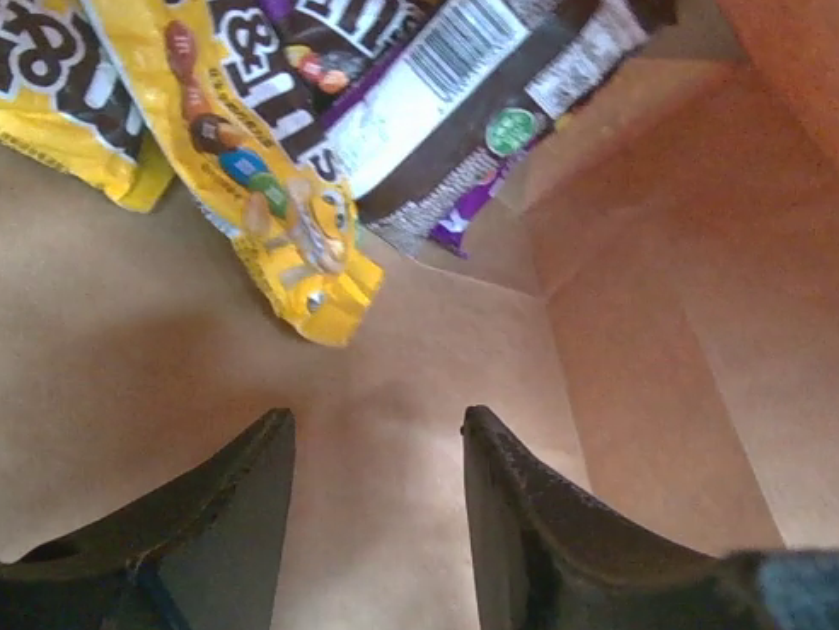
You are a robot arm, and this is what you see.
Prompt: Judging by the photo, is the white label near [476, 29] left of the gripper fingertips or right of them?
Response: right

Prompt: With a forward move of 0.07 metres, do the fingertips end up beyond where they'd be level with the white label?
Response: nope

